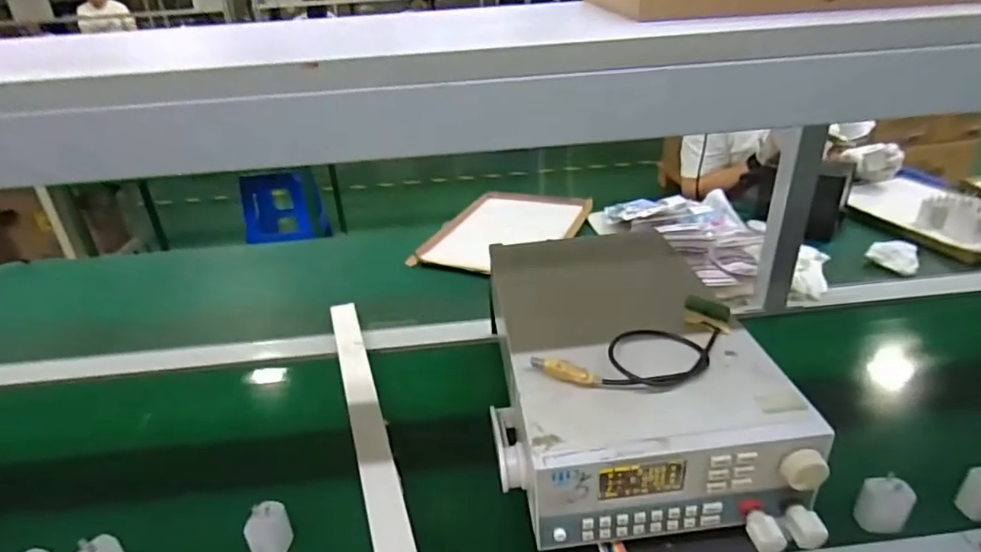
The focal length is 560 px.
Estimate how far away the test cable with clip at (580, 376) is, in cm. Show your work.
Edge pixels: (552, 377), (730, 308)
Physical span ~ 16.2 cm
Span in the image = sqrt((730 - 552)**2 + (377 - 308)**2) = 191 px
Distance from the camera = focal length * physical span / span in the image = 560 * 16.2 / 191 = 47.5 cm
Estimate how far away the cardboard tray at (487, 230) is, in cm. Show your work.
Edge pixels: (410, 266), (567, 197)
Physical span ~ 37.0 cm
Span in the image = sqrt((567 - 410)**2 + (266 - 197)**2) = 171 px
Distance from the camera = focal length * physical span / span in the image = 560 * 37.0 / 171 = 121.2 cm
